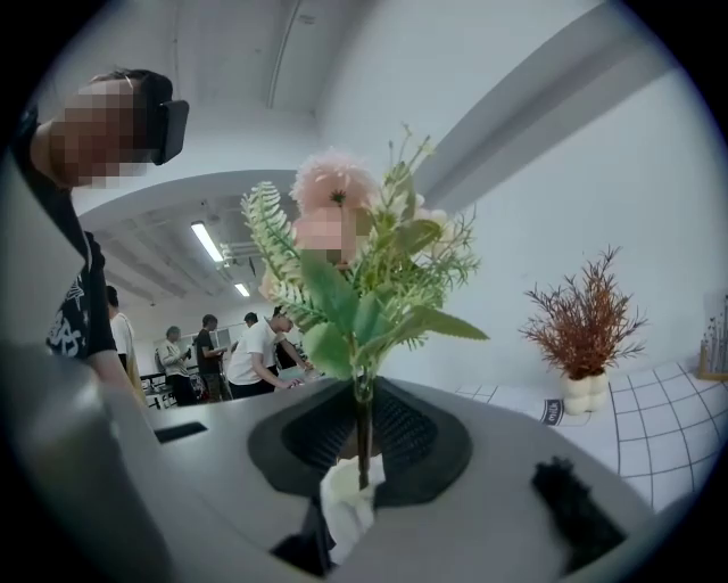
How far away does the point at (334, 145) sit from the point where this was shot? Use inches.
Estimated at 35.9 inches.
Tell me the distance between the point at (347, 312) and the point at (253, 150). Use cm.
I get 146.3 centimeters.
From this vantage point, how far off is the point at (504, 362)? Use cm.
46.7 centimeters.
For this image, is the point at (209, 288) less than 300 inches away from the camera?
yes
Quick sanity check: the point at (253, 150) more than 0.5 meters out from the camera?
yes
